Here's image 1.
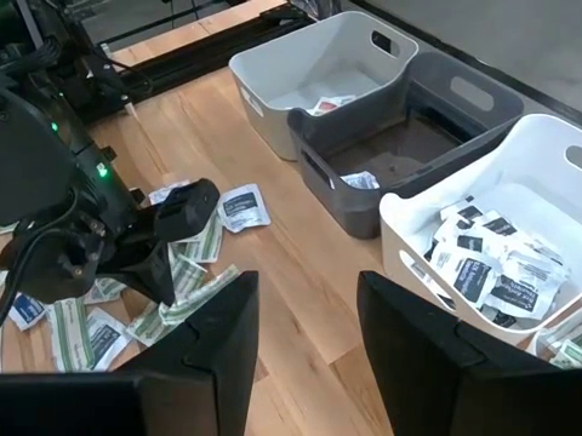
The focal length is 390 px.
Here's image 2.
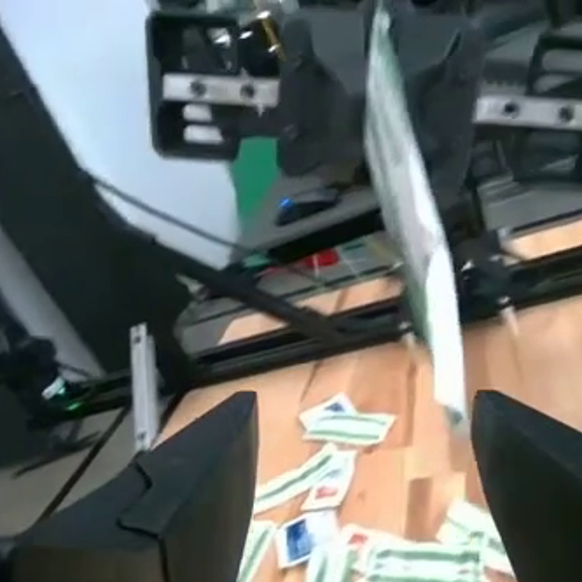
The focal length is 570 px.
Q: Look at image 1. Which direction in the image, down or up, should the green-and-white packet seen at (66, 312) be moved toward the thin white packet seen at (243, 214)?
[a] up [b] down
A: a
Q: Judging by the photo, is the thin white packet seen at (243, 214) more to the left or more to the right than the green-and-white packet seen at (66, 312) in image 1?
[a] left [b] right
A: b
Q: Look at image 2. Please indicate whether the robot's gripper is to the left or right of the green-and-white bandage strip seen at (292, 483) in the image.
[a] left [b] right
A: b
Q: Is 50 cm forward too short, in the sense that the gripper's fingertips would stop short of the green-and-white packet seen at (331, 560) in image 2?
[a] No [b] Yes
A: a
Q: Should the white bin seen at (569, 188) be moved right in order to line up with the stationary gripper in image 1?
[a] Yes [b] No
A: b
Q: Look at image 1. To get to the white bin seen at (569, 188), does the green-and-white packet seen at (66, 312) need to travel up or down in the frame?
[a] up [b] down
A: a
